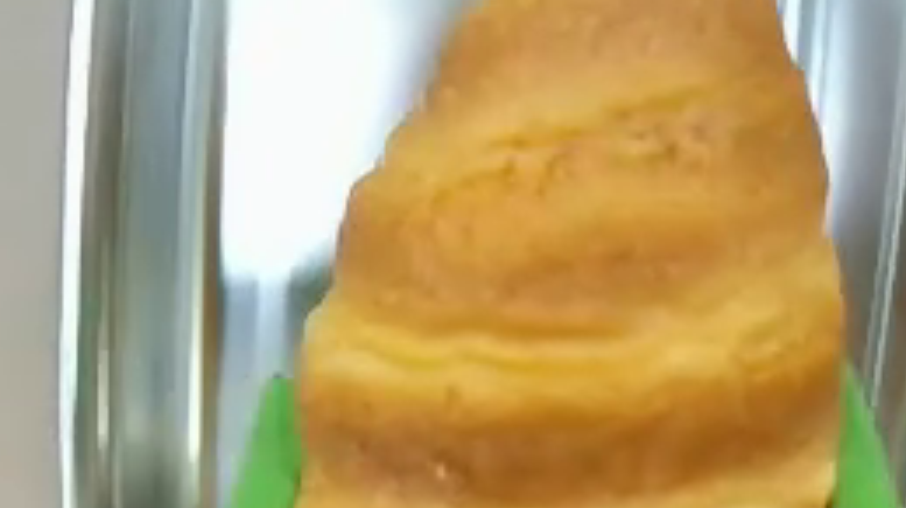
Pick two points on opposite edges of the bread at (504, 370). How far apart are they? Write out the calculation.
True size ~ 5.0 cm
Endpoints: (303, 363), (841, 384)
Size in the image = sqrt((841 - 303)**2 + (384 - 363)**2) = 538 px
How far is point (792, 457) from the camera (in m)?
0.110
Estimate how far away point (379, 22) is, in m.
0.219
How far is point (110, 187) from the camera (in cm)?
17.0
